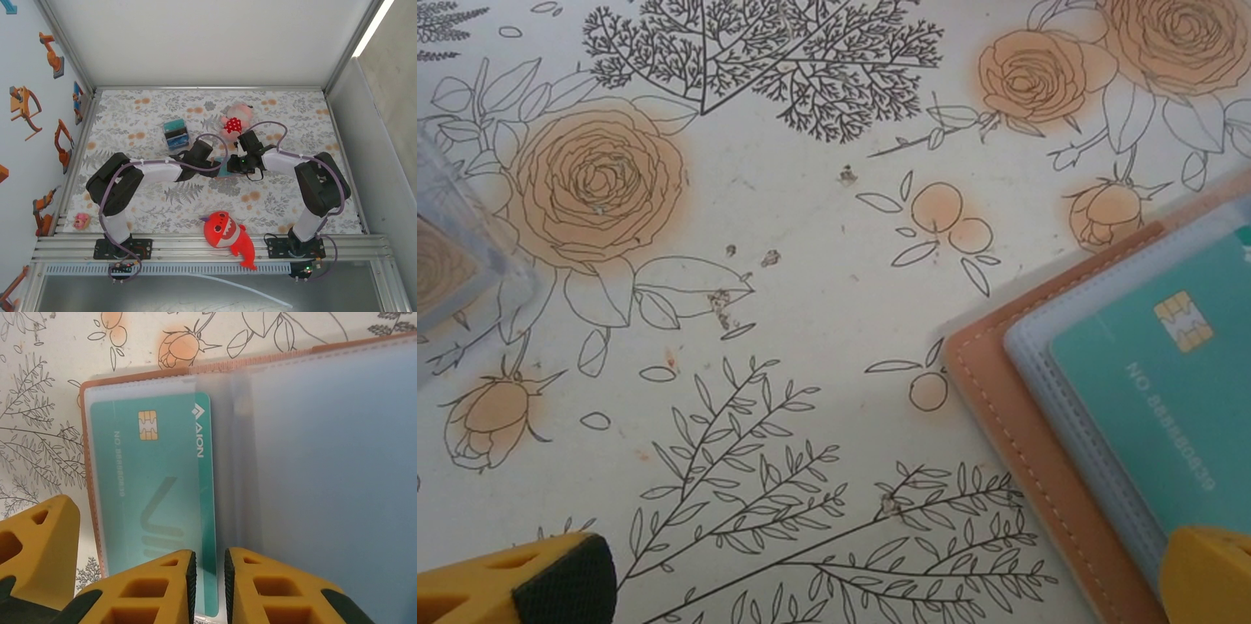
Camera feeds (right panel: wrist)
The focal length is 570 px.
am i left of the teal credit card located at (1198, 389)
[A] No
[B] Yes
[B] Yes
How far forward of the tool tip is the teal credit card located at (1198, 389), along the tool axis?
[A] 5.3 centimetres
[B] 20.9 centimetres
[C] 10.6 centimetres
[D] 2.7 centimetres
[D] 2.7 centimetres
